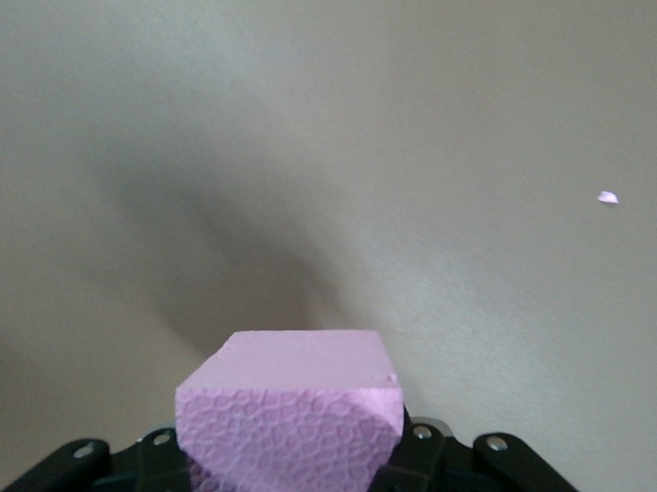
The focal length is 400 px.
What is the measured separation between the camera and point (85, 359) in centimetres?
23.8

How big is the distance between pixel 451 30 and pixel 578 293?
0.580 feet

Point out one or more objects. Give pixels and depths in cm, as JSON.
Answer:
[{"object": "pink cube", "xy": [290, 415], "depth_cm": 10.4}]

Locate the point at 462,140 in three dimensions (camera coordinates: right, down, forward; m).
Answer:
(0.079, -0.064, 0.237)

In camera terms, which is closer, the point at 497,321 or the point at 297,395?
the point at 297,395

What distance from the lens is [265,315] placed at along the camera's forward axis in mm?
238

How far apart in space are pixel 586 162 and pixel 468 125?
7.5cm

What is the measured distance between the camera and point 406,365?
9.40 inches

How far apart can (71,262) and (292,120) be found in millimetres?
158

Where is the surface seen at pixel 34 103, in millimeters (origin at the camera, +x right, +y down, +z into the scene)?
(-178, -87, 236)

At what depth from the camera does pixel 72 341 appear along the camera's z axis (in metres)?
0.238

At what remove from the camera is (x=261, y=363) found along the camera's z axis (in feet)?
0.408

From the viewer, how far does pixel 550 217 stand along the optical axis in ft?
0.781

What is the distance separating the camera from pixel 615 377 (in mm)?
239

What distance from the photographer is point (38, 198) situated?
0.777 ft

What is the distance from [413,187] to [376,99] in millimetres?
57

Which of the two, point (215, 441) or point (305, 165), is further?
point (305, 165)

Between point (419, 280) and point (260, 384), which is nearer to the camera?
point (260, 384)
